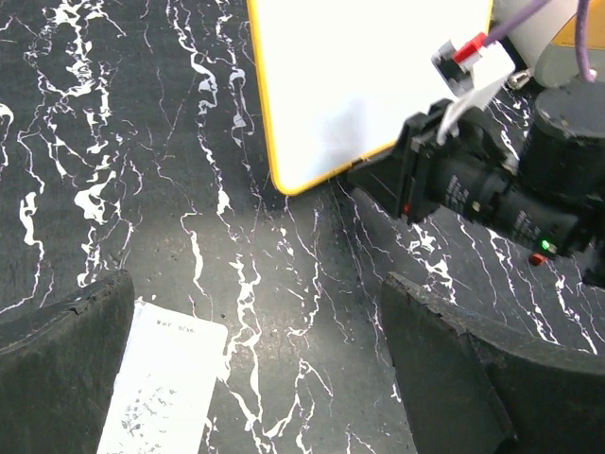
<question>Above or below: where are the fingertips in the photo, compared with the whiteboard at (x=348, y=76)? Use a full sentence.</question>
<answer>In the photo, the fingertips are below the whiteboard at (x=348, y=76).</answer>
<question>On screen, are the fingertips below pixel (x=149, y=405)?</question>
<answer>No.</answer>
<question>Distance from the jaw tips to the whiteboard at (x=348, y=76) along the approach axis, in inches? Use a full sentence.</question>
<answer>The remaining forward travel before the fingers are even with the whiteboard at (x=348, y=76) is 10.4 inches.</answer>
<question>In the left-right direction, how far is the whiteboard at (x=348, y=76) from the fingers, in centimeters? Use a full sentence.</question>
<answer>The side offset from the fingertips to the whiteboard at (x=348, y=76) works out to 8.1 centimeters to the right.</answer>
